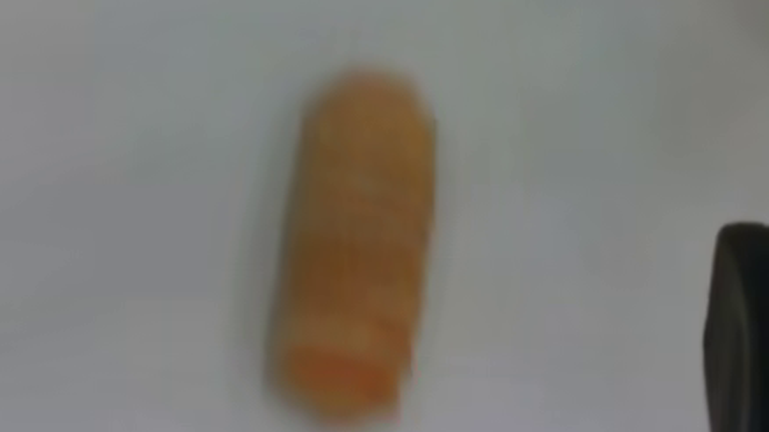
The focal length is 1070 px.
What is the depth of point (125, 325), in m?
0.45
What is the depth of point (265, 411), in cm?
43.4
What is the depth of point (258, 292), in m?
0.46
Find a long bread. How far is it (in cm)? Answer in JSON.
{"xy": [353, 237], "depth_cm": 43.4}
